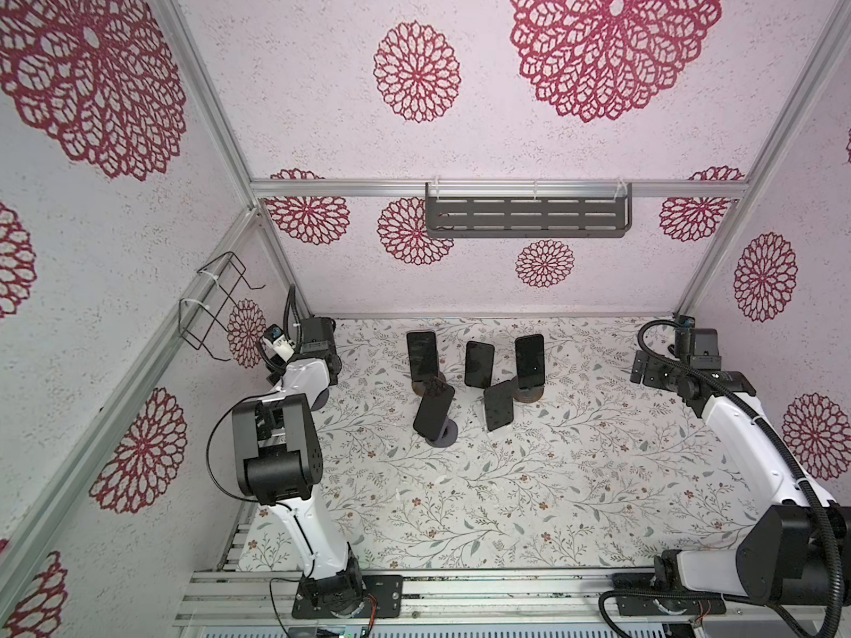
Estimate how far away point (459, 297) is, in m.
1.233
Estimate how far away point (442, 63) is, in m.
0.771
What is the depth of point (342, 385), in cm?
107.4
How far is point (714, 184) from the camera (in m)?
0.959
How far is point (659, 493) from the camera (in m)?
0.887
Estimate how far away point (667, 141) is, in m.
0.887
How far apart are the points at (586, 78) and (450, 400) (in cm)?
72.0
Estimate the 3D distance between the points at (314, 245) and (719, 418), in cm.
102.2
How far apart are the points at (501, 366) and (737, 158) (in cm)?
75.0
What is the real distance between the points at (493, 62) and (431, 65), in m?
0.121
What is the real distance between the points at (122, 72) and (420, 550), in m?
0.977
